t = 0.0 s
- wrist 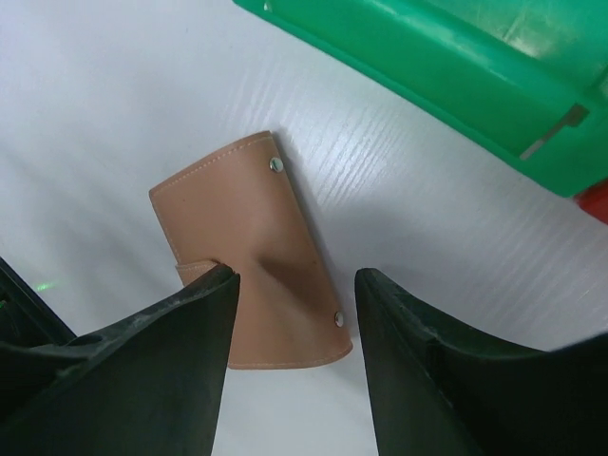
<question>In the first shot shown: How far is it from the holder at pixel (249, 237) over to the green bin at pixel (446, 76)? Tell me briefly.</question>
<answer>Roughly 4.0 in in a straight line.</answer>
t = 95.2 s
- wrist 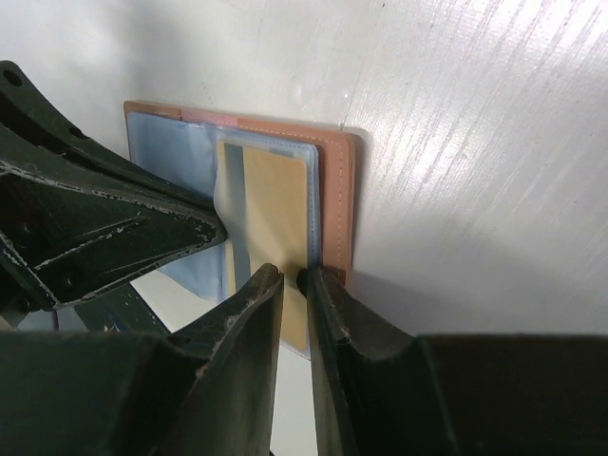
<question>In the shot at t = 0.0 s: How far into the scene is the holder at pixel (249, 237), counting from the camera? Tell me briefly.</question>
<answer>6.5 in from the camera.</answer>
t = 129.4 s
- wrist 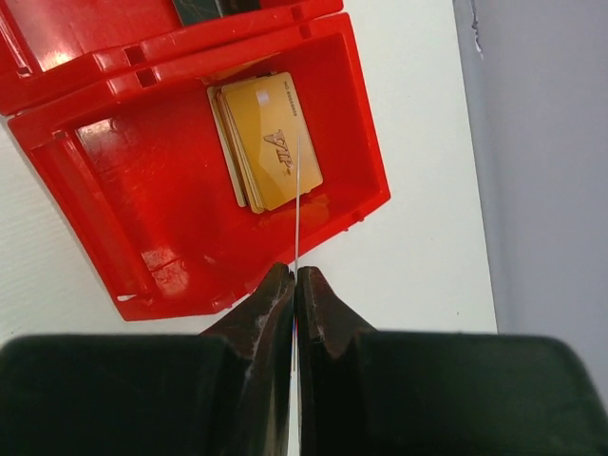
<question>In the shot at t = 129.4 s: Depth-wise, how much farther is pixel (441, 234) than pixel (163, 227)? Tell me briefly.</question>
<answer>Roughly 6.8 in farther from the camera.</answer>
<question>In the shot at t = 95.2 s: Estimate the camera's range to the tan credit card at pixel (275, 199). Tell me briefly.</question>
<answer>It's 5.8 in away.</answer>
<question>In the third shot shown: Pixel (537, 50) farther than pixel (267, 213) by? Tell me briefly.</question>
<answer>3.9 in behind.</answer>
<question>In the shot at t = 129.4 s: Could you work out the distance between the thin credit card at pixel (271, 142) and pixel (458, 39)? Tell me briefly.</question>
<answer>Roughly 10.7 in in a straight line.</answer>
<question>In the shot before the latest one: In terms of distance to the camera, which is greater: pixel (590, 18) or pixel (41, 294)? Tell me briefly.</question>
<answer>Pixel (41, 294) is the more distant one.</answer>
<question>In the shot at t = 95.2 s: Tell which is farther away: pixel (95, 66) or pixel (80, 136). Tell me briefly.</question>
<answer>My answer is pixel (95, 66).</answer>
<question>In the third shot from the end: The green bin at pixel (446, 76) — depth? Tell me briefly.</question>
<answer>3.6 in.</answer>
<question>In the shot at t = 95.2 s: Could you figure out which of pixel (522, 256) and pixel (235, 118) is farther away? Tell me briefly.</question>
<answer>Pixel (235, 118), it's more distant.</answer>
